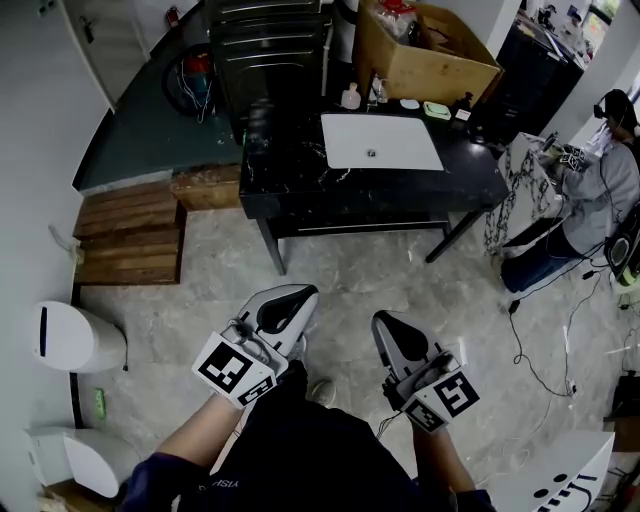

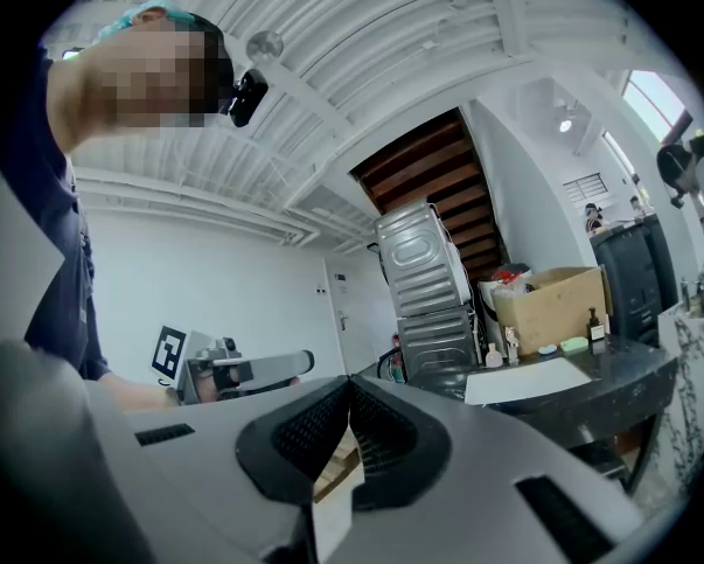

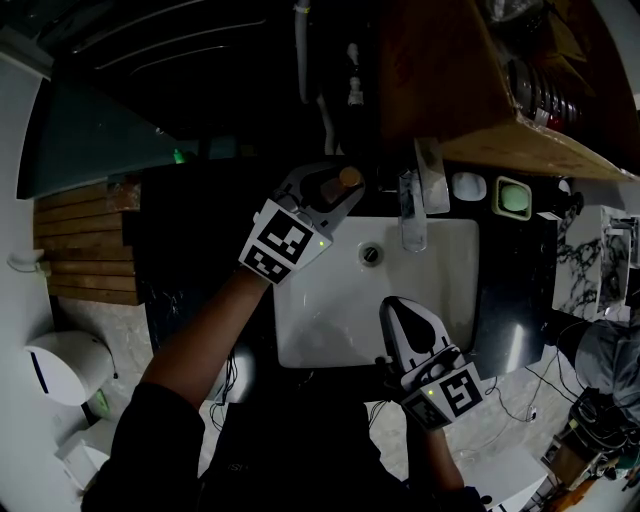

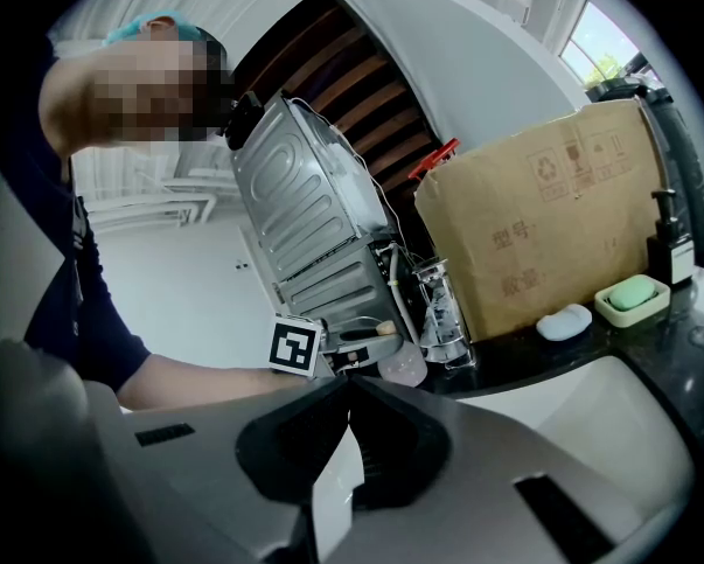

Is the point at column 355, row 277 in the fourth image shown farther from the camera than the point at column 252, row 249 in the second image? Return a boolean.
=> False
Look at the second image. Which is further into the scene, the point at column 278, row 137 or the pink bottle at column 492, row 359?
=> The point at column 278, row 137
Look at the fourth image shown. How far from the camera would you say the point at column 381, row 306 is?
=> 0.61 m
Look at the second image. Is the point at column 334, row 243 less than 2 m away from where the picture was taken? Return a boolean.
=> False
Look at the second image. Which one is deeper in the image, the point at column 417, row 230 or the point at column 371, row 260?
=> The point at column 371, row 260
